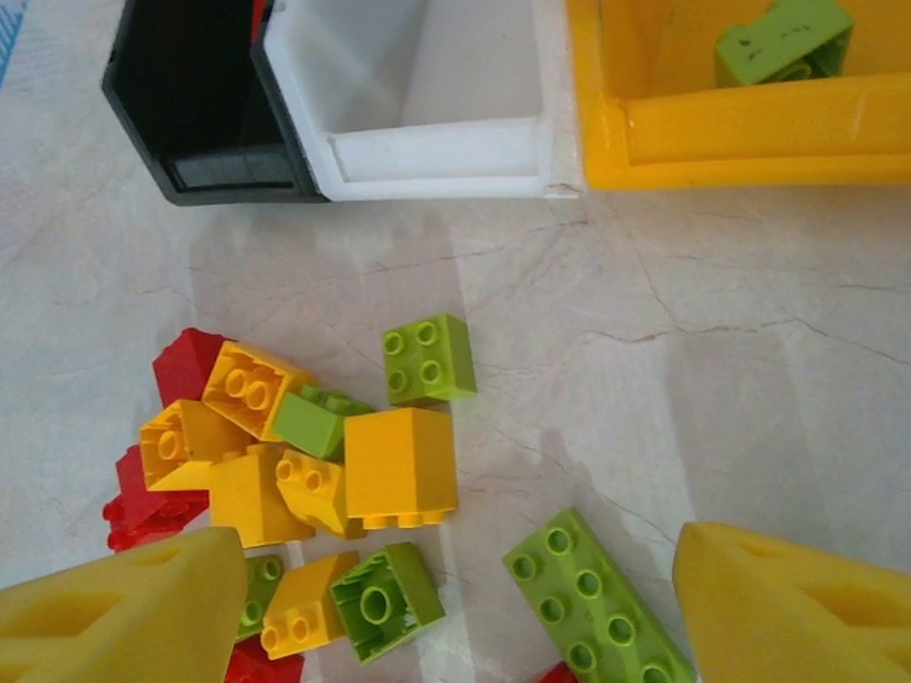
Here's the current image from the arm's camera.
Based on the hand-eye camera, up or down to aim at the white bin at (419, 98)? up
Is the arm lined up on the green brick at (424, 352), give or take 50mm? yes
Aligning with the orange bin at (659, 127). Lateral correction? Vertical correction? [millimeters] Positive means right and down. (62, -57)
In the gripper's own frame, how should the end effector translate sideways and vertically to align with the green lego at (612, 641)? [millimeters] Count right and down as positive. (49, 87)
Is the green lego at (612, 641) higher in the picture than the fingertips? no
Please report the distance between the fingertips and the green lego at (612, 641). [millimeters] 111
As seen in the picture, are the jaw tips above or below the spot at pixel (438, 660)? above
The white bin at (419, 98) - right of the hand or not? no
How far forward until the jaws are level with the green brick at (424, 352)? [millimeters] 131
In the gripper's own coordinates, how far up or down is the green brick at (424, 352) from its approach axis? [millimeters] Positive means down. 29
